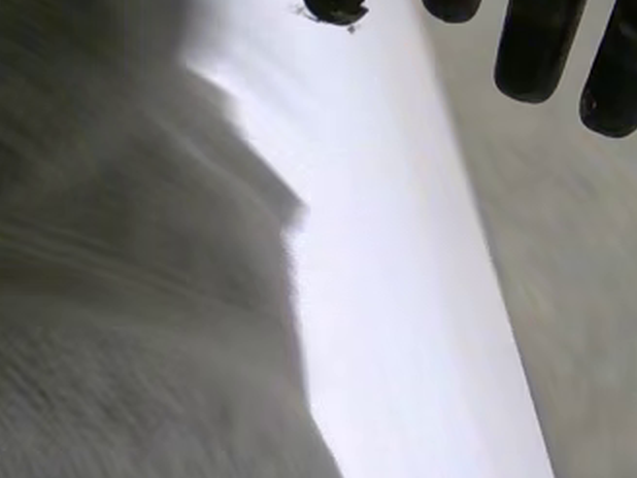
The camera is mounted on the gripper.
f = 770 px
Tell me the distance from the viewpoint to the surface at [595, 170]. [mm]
641mm
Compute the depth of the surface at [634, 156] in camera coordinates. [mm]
624mm
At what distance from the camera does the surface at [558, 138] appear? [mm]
662mm
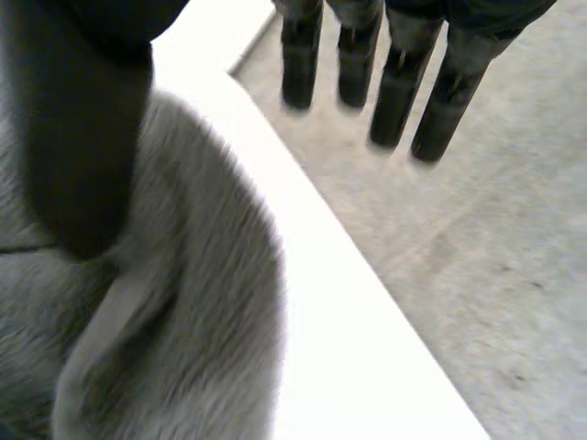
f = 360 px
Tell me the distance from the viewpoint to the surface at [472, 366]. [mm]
482mm
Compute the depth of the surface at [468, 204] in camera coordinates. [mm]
508mm
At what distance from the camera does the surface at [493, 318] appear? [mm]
475mm
